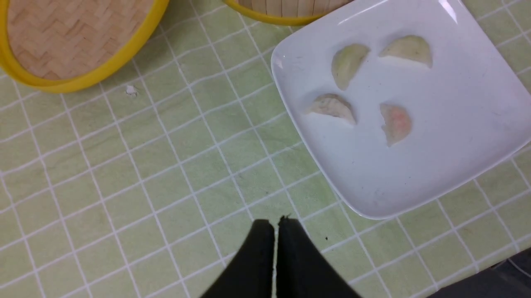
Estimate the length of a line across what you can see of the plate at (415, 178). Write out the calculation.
True size ≈ 23.6 cm
Opposite edges: (308, 149), (491, 43)
Apparent size = √((491 - 308)² + (149 - 43)²) = 211 px
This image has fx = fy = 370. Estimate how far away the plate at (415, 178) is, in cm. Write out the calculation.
Distance = focal length × true size / apparent size = 370 × 23.6 / 211 = 41.4 cm
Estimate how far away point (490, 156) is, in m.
0.402
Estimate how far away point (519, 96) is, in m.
0.406
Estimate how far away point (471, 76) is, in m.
0.426
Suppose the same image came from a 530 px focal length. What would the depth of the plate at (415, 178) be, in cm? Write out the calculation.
Distance = focal length × true size / apparent size = 530 × 23.6 / 211 = 59.3 cm
